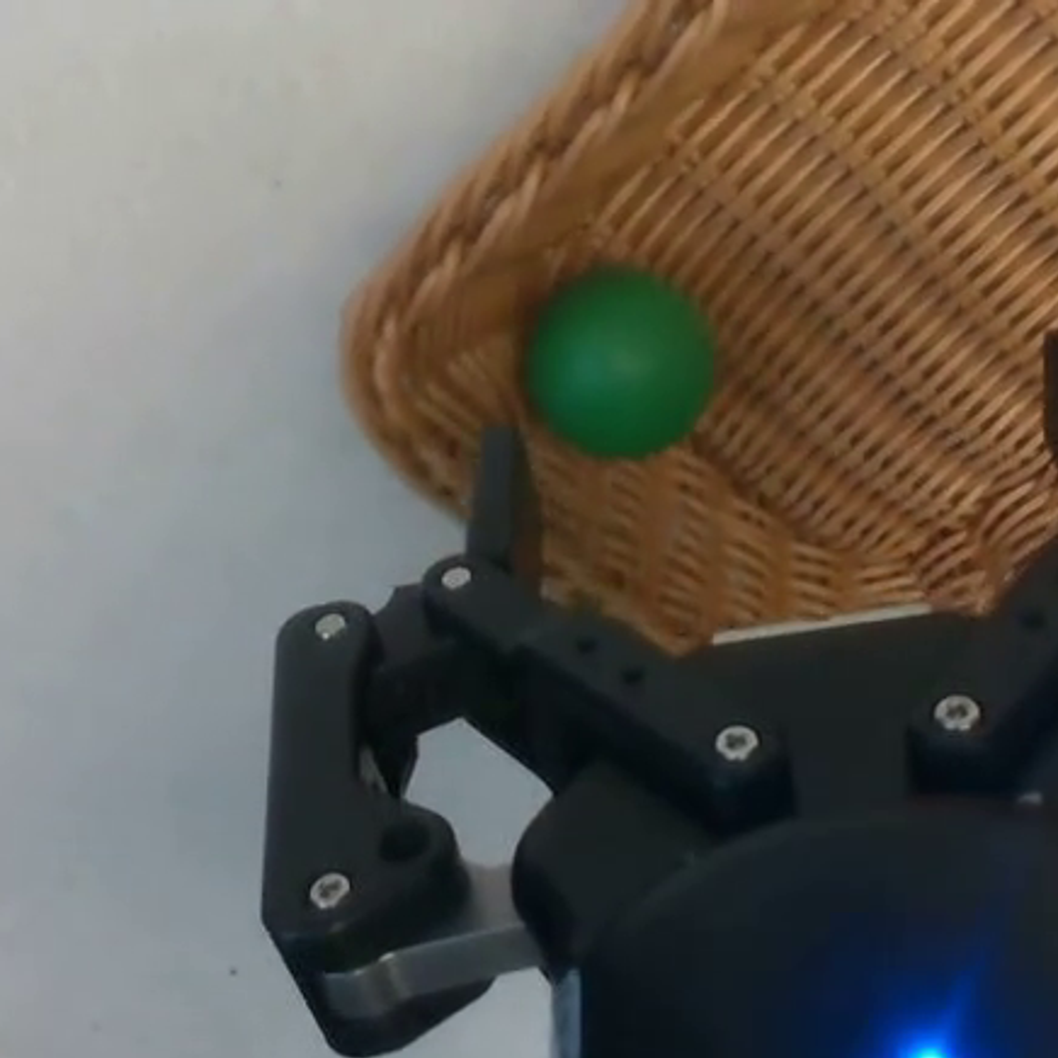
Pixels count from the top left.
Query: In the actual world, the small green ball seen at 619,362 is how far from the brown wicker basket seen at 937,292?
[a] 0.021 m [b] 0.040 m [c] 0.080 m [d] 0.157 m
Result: c
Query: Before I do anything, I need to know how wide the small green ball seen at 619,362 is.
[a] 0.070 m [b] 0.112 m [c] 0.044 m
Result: c
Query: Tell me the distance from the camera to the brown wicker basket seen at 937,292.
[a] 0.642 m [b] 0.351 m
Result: b
